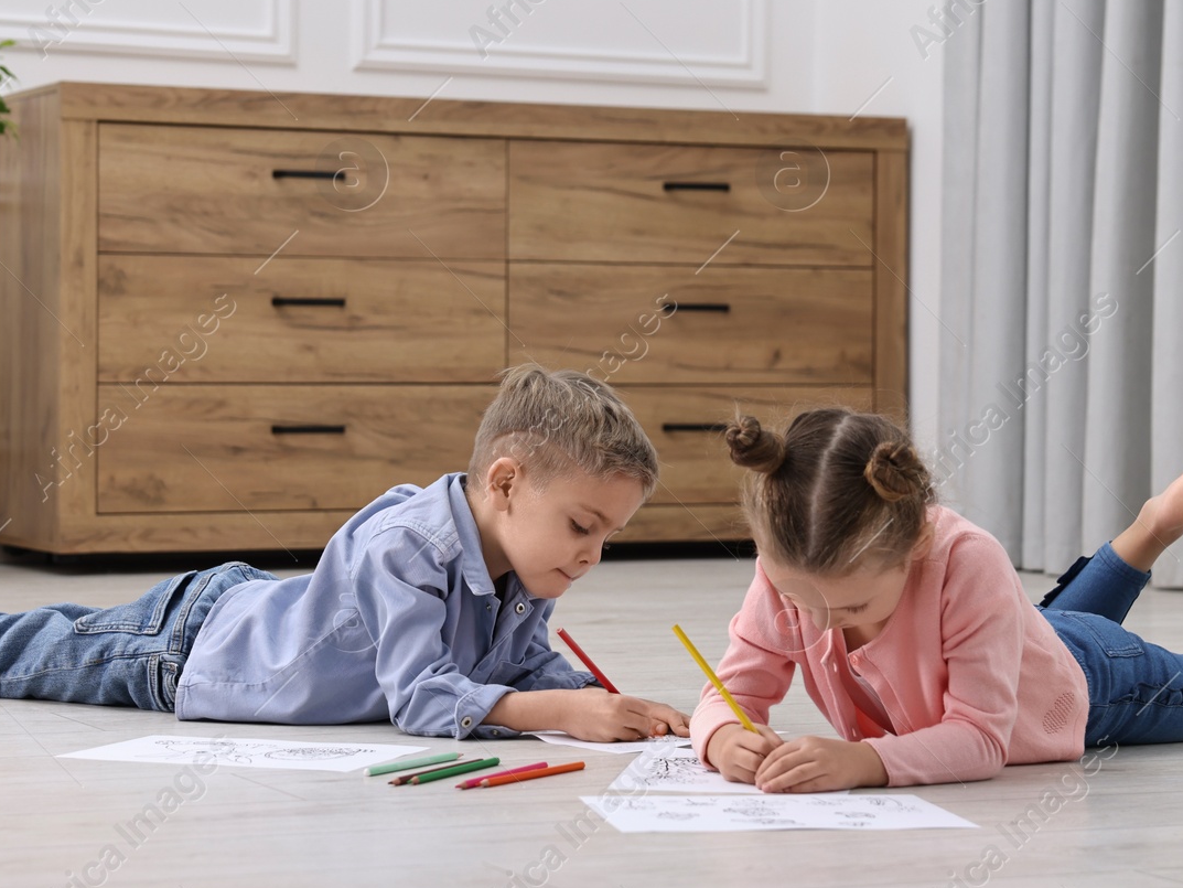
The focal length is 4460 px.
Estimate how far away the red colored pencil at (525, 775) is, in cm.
568.7
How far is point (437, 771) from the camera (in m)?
5.801
